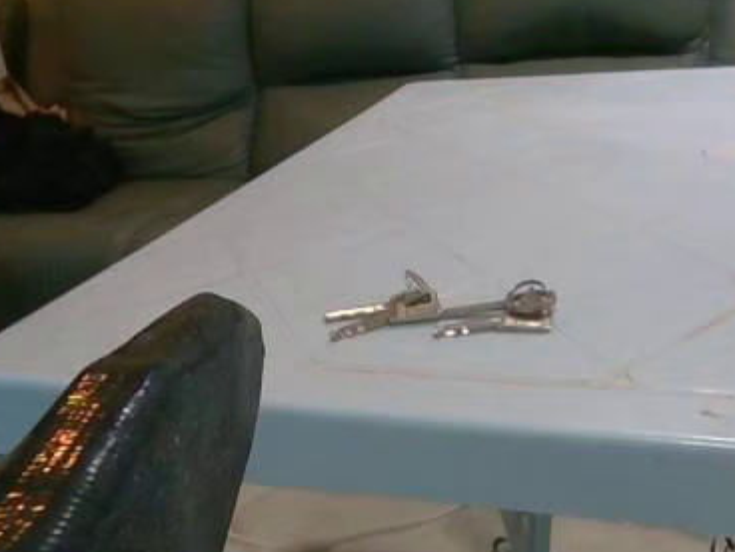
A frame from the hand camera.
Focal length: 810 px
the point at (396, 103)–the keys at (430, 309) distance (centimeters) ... 59.0
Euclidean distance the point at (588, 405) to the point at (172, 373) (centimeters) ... 24.7
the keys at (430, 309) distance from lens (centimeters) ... 38.7
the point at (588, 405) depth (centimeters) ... 29.9
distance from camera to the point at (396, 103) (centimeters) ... 93.6
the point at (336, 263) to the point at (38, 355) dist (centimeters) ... 16.3
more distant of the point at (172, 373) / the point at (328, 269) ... point at (328, 269)
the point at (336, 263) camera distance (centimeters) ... 47.7
